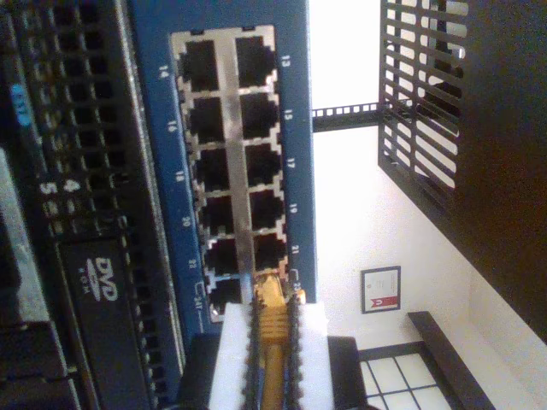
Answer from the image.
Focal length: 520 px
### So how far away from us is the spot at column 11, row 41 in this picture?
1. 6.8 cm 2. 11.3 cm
2.

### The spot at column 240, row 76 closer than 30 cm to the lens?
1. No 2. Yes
2.

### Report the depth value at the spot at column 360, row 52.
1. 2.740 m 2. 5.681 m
1.

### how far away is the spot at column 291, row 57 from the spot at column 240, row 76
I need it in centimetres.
1.4 cm

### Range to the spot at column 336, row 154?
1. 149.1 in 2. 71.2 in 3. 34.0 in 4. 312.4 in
1.

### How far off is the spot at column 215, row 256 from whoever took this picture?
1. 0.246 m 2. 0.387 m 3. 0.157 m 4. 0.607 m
3.

